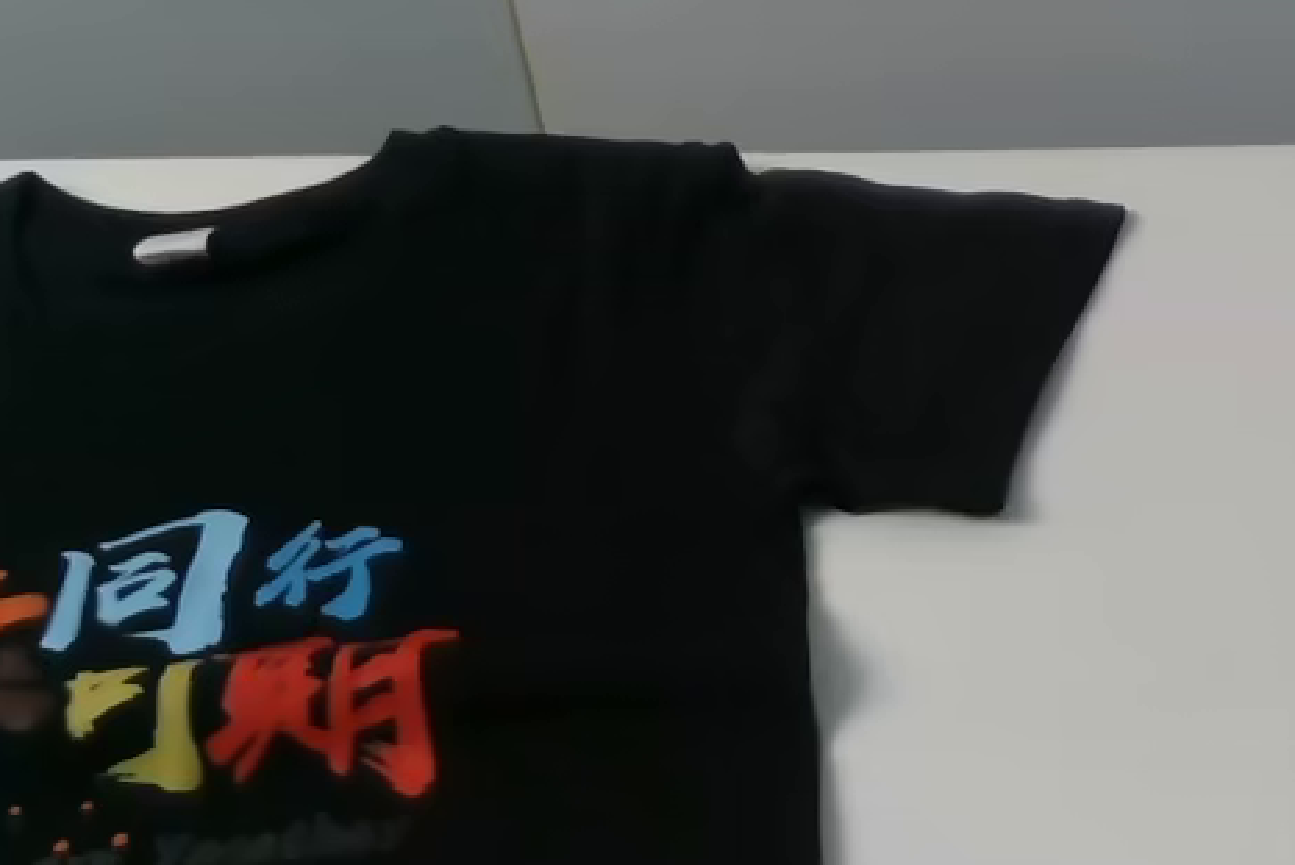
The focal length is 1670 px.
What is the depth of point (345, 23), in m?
0.713
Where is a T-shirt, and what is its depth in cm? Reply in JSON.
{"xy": [404, 735], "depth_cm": 47.7}
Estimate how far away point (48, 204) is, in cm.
66.6
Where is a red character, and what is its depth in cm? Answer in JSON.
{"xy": [370, 691], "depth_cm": 47.9}
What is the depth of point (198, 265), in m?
0.634
